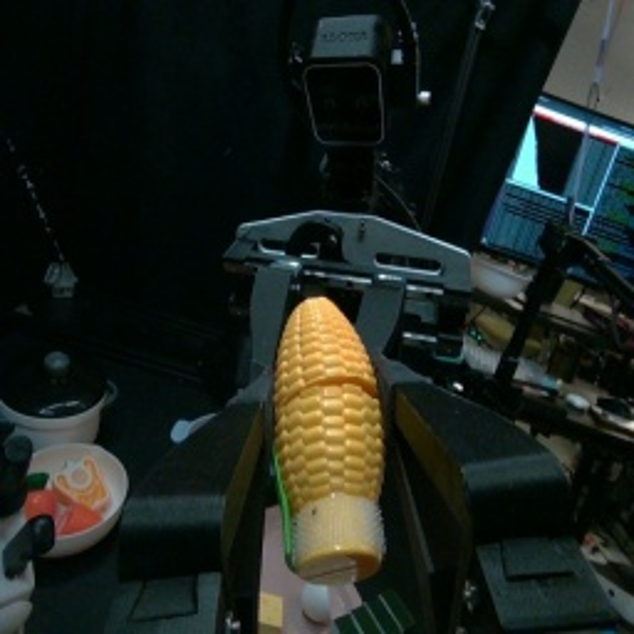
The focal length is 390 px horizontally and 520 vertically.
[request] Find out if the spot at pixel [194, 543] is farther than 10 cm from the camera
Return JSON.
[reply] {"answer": false}
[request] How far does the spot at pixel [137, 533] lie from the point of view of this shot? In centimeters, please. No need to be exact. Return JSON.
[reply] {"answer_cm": 7}
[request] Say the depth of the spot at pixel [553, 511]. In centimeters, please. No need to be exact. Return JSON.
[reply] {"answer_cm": 7}
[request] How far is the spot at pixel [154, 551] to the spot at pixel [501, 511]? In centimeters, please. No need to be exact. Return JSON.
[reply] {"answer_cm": 6}
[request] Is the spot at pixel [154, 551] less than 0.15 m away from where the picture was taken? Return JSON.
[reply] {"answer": true}
